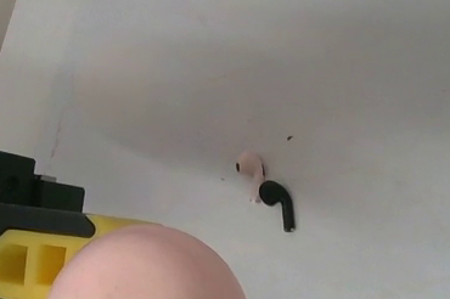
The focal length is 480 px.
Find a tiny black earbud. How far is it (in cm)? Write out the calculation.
Pixel: (271, 191)
Edge pixels: (264, 181), (294, 222)
Span in pixels = sqrt((294 - 264)^2 + (222 - 181)^2) = 51 px
Actual span: about 3.0 cm
Distance from the camera = focal length * actual span / span in pixels = 480 * 3.0 / 51 = 28.2 cm
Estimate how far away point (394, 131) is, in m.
0.248
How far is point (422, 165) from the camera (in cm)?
23.6
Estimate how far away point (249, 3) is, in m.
0.331
